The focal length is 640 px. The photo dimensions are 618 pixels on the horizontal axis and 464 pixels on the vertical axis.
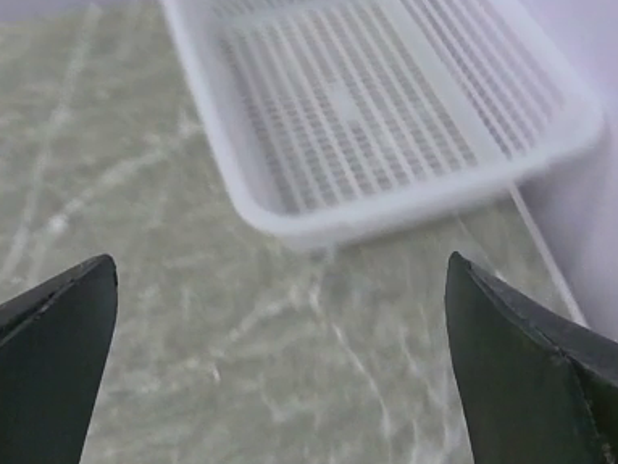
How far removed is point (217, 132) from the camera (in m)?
0.421

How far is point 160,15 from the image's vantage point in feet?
2.102

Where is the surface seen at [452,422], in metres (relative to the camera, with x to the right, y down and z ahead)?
(0.095, 0.126, 0.427)

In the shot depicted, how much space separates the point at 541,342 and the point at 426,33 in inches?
21.54

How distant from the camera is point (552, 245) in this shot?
52.9cm

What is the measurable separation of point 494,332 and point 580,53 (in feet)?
1.330

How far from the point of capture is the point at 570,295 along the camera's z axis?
478 millimetres

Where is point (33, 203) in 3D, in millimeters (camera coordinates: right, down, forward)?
(-228, -23, 518)

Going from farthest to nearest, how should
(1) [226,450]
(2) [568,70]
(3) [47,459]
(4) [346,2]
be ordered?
(4) [346,2] → (2) [568,70] → (1) [226,450] → (3) [47,459]

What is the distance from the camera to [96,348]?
0.135m

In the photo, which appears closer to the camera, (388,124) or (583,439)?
(583,439)

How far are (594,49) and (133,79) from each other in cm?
39.8

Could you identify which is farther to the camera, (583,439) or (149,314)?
(149,314)

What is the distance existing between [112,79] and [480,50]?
1.109 ft

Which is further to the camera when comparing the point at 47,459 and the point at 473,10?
the point at 473,10

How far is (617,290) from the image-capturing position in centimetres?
46.9

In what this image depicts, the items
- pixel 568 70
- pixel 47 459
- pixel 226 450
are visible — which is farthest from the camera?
pixel 568 70

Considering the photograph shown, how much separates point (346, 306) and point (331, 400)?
0.070m

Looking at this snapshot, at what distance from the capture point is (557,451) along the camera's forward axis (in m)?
0.086

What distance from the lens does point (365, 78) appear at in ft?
1.916

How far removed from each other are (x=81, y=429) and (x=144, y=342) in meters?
0.338

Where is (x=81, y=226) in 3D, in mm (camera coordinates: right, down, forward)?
(-183, -5, 506)

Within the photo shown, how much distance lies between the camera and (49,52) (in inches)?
24.10
